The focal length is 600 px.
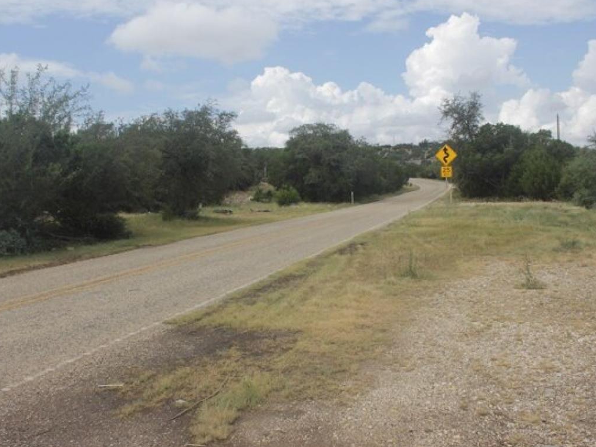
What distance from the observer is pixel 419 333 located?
24.4ft

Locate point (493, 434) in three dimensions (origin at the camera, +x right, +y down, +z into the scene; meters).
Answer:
(1.45, 1.57, 4.49)

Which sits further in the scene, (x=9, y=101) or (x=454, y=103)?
(x=454, y=103)

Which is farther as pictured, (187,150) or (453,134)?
(453,134)

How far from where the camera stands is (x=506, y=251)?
15026mm

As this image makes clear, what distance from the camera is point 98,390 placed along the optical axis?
5750 mm

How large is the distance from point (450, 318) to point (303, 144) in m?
51.8

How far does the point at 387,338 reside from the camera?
723 cm

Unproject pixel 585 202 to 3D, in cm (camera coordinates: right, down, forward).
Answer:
(1667, -123, 3489)

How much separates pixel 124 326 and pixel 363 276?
5042mm

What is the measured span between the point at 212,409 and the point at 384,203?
45114 millimetres

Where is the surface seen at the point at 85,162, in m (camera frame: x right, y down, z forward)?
(-7.20, -2.05, 20.51)

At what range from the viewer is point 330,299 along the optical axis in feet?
31.0

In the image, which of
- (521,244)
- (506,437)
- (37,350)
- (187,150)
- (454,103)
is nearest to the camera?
(506,437)

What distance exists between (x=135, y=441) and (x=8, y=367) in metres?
2.62

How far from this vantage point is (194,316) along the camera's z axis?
8600mm

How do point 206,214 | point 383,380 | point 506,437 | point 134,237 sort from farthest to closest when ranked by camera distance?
point 206,214
point 134,237
point 383,380
point 506,437

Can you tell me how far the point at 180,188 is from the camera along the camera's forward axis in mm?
32822

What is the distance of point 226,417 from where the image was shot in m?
4.93

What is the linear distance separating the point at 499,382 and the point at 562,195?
4247 centimetres

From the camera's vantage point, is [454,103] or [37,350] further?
[454,103]

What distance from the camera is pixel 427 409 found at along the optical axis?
4.99m

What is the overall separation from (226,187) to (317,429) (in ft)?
98.8
